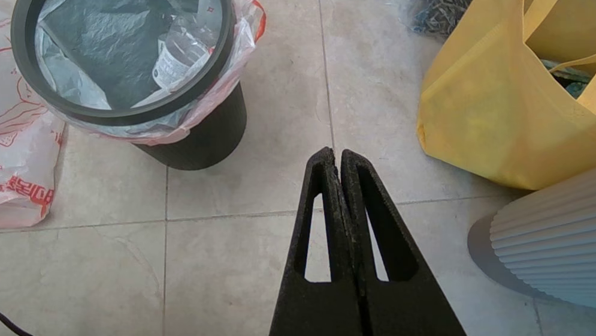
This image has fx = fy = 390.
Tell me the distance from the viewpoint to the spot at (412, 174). 687mm.
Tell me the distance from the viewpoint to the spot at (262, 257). 653mm.
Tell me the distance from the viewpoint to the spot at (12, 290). 650mm.
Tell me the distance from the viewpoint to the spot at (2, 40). 635mm.
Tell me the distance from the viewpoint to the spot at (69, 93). 466mm.
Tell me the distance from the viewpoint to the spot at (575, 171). 463mm.
